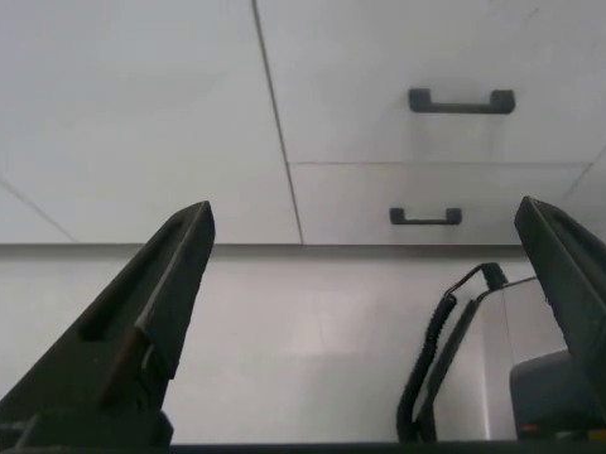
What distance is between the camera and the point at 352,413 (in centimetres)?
70.2

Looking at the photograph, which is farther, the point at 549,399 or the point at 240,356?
the point at 240,356

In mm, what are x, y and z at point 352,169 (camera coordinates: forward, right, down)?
(543, 67, -76)

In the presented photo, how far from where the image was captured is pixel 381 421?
68.9 centimetres

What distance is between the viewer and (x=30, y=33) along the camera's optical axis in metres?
0.390

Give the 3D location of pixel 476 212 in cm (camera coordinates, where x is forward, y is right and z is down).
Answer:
(61.6, 27.0, -2.3)

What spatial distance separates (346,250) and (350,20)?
53.4 centimetres

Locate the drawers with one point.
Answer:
(461, 102)

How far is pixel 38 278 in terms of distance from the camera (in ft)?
2.930

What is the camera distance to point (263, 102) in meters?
0.446

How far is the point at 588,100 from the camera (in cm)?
41.2

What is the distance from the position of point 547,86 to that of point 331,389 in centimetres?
58.1

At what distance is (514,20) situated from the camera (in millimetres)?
344

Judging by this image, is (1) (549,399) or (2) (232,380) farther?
(2) (232,380)

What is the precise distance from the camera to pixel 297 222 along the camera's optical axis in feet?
2.214

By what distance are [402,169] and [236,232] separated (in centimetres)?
31.3

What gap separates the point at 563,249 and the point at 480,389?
419 millimetres

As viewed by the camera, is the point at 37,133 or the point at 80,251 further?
the point at 80,251
